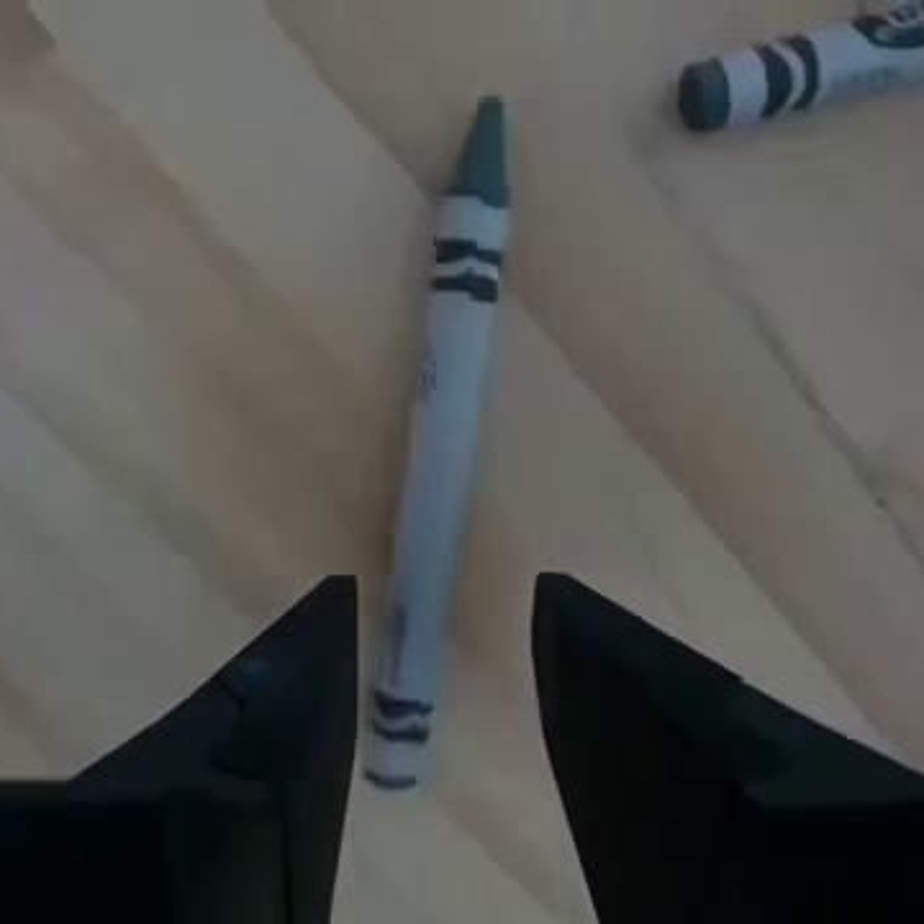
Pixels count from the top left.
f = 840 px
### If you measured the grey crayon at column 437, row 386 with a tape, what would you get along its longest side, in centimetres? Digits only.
9

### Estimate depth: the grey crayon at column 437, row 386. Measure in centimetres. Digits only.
11

